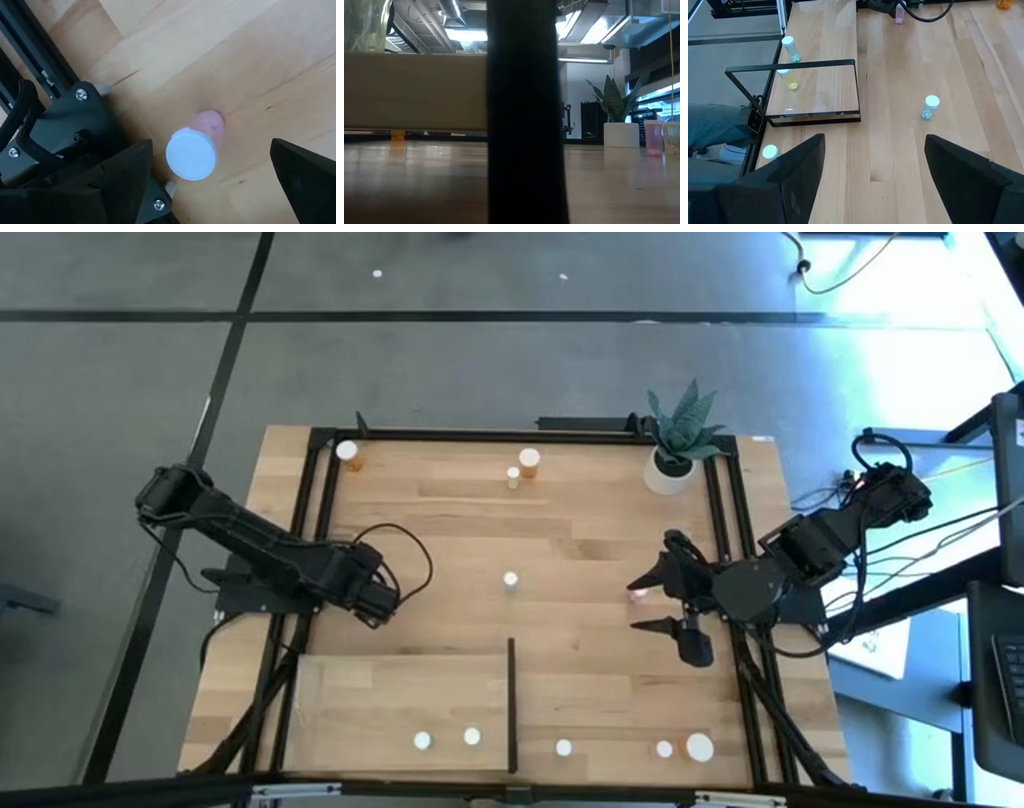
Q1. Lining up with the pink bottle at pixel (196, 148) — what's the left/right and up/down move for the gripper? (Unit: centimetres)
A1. 0.7 cm left, then 0.5 cm up

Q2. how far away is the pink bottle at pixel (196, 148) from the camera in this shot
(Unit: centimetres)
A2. Approximately 10.0 cm

